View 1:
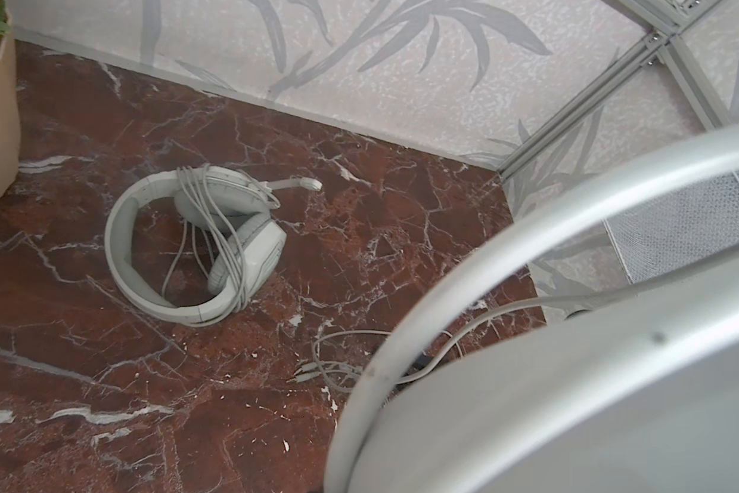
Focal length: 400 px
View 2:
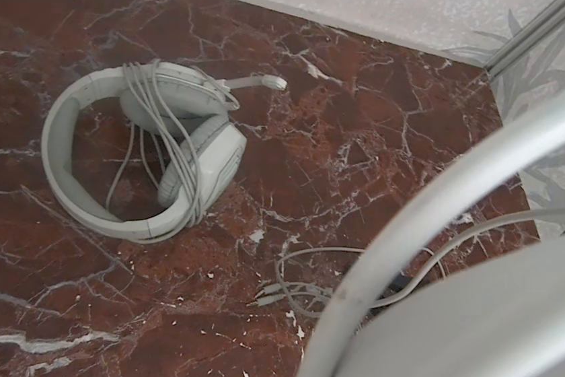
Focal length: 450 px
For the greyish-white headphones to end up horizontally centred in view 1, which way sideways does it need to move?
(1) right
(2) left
(1)
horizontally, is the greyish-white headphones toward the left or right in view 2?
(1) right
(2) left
(2)
